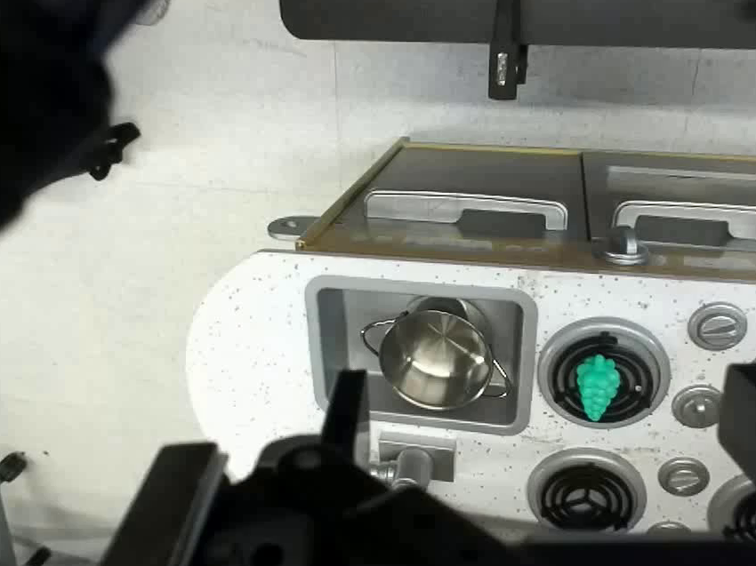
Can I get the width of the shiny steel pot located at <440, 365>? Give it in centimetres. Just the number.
12.5
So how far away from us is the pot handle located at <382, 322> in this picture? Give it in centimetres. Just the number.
76.5
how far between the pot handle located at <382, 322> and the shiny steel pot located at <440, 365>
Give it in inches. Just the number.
3.4
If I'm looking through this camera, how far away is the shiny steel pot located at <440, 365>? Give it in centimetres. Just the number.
77.6
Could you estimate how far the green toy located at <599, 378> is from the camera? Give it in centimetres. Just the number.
66.8
